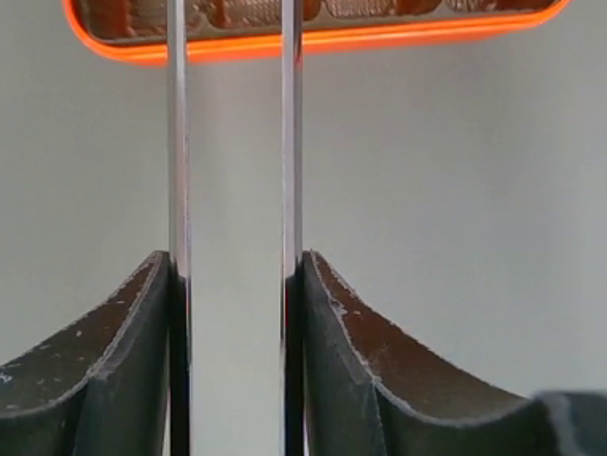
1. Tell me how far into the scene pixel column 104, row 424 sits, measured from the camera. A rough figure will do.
7 cm
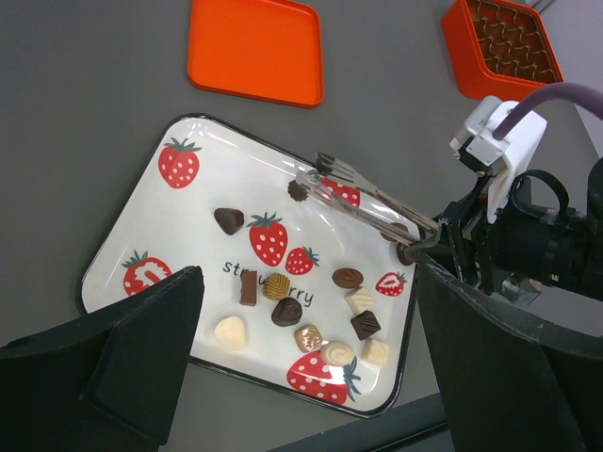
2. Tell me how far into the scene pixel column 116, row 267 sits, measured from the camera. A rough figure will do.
37 cm
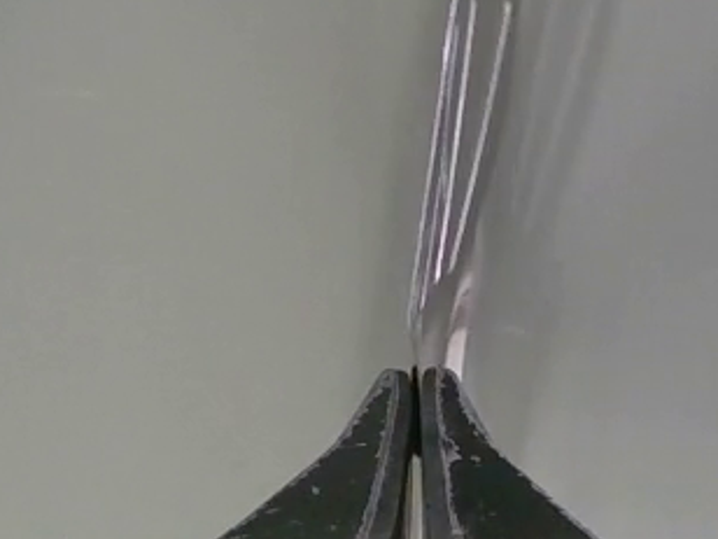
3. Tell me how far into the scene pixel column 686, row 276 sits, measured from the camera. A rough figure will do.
16 cm
